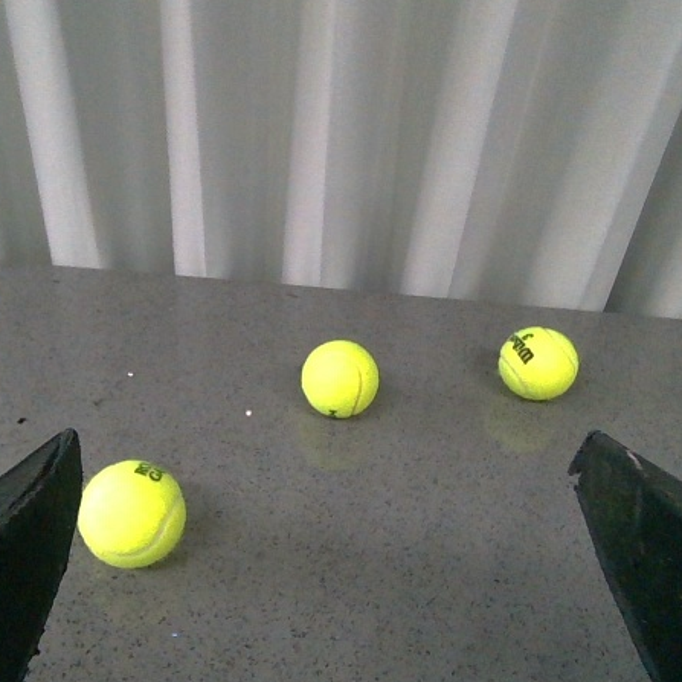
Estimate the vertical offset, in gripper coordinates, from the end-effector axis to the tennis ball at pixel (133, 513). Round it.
21 cm down

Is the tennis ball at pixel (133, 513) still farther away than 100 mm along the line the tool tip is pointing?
yes

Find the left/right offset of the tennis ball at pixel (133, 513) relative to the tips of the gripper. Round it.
9 cm to the left

